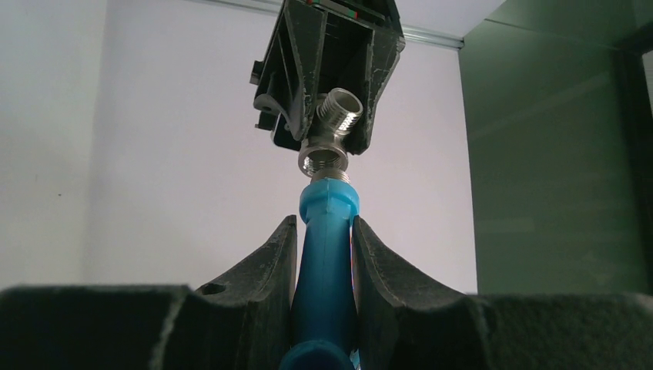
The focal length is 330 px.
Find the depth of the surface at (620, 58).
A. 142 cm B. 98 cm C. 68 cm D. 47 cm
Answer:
A
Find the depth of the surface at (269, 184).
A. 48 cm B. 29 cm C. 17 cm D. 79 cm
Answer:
D
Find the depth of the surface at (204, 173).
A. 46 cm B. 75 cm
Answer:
B
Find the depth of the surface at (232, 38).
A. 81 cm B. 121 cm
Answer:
A
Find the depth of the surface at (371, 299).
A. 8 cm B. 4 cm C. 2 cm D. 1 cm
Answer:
A
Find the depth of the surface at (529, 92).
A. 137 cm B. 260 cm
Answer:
A
